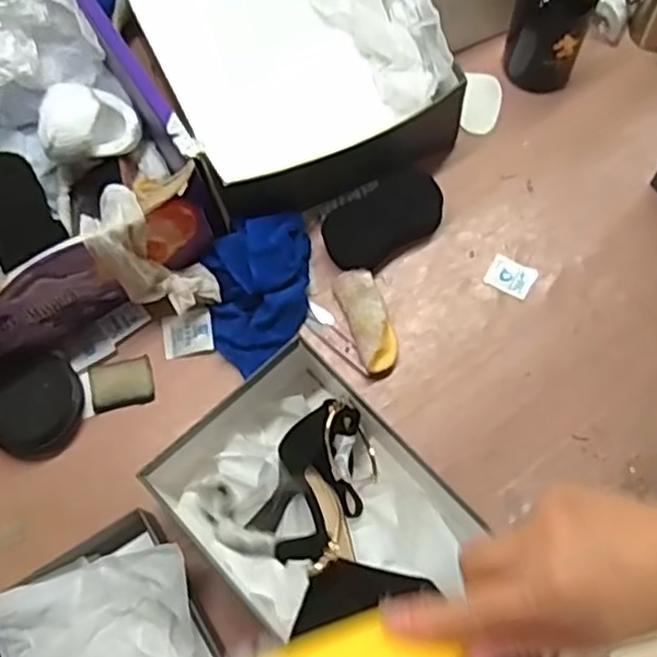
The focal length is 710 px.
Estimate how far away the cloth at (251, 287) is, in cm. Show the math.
Edge pixels: (248, 220), (248, 380)
Physical size ≈ 15.2 cm
Size in pixels = 380 − 220 = 160 px
Distance = focal length × physical size ÷ size in pixels = 710 × 15.2 ÷ 160 = 67.5 cm
